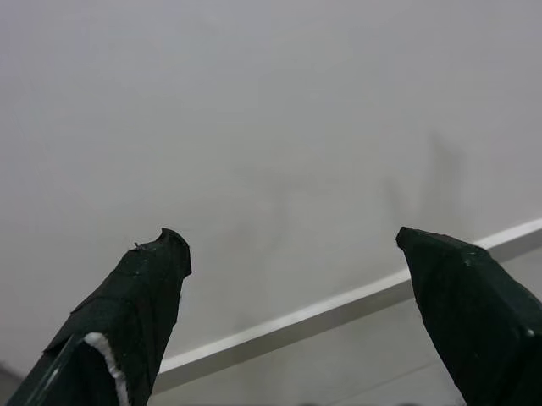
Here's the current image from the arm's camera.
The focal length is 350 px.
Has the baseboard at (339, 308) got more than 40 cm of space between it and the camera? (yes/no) Yes.
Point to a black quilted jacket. I don't see any black quilted jacket in this image.
